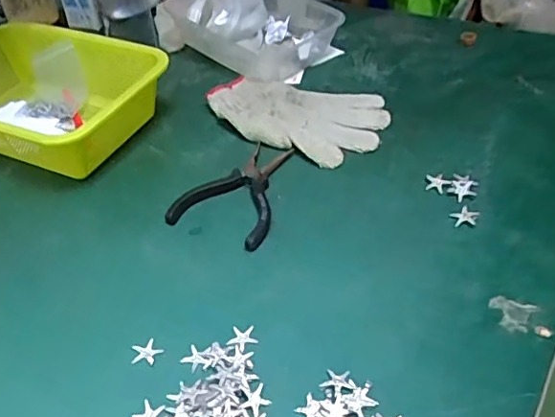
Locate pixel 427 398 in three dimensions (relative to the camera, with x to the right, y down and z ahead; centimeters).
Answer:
(10.2, 13.0, 37.5)

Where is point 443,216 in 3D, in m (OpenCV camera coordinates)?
(0.151, 0.008, 0.517)

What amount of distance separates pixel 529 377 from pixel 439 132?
0.985ft

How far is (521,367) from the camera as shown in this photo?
0.39 meters

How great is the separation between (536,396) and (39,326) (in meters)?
0.38

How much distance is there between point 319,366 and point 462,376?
0.10 metres

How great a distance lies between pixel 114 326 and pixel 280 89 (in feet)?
1.20

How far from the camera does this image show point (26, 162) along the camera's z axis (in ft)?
1.96

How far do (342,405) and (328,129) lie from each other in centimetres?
32.7

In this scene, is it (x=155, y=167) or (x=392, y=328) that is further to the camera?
(x=155, y=167)

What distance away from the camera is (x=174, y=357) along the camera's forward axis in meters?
0.41

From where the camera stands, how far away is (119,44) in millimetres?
659

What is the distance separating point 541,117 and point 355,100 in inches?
7.86

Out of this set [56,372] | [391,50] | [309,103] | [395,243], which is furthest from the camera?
[391,50]

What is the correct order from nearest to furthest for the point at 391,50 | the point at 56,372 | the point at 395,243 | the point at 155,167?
1. the point at 56,372
2. the point at 395,243
3. the point at 155,167
4. the point at 391,50

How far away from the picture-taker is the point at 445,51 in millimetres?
751

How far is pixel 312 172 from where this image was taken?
1.871ft

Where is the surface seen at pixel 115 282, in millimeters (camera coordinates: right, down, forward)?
(-142, 64, 464)

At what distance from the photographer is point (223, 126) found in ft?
2.10

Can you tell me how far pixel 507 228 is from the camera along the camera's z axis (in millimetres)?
497

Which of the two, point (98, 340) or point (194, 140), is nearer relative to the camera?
point (98, 340)

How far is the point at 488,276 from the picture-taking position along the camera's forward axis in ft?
1.50

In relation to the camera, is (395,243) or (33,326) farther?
(395,243)
